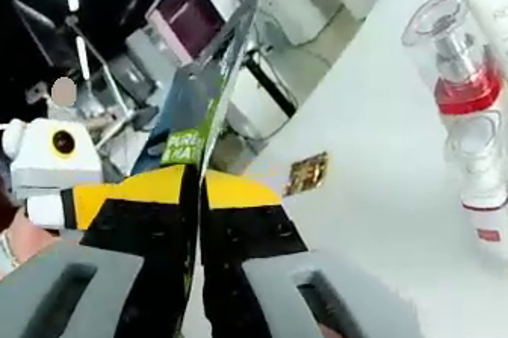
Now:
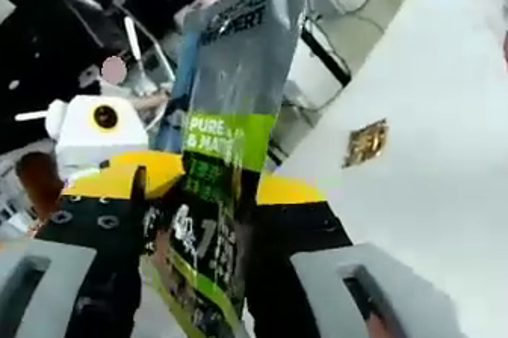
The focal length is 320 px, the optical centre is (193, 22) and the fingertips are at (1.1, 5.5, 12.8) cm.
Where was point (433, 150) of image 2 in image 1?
[374, 182]
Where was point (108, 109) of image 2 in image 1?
[65, 134]
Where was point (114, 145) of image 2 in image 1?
[67, 170]
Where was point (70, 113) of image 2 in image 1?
[28, 134]
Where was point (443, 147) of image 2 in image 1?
[385, 179]
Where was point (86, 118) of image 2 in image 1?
[45, 141]
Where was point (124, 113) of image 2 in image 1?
[81, 140]
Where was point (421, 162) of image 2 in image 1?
[362, 192]
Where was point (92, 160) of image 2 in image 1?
[47, 183]
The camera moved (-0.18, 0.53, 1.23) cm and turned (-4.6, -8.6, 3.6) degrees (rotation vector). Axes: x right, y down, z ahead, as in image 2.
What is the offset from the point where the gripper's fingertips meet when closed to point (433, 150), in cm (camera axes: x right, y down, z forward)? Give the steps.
Same point in image 1: (374, 182)
Lens distortion: too large to triangulate
Estimated depth ≈ 22.3 cm
Right of the camera ≈ 22.8 cm
Down from the camera ≈ 12.1 cm
Offset = (right, down, depth) - fingertips = (22.8, 12.1, 22.3) - (1.1, 5.5, 12.8) = (21.7, 6.6, 9.5) cm
Between the fingers? no
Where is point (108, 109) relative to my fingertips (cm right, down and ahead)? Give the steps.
Same point in image 1: (65, 134)
Lens distortion: too large to triangulate
Estimated depth ≈ 25.3 cm
Right of the camera ≈ -7.1 cm
Down from the camera ≈ 7.2 cm
Offset = (right, down, depth) - fingertips = (-7.1, 7.2, 25.3) - (1.1, 5.5, 12.8) = (-8.2, 1.7, 12.5) cm
Between the fingers? no
